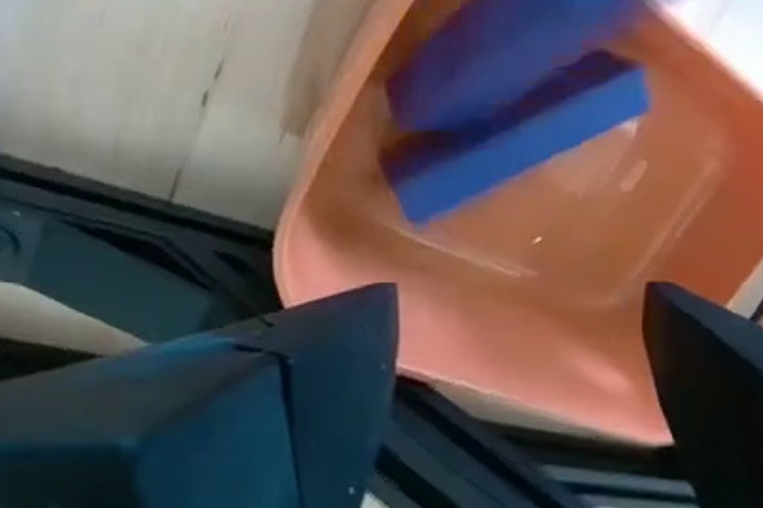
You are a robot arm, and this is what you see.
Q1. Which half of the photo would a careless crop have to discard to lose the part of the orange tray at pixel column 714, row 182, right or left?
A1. Right

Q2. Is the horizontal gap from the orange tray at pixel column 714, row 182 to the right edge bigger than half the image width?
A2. No

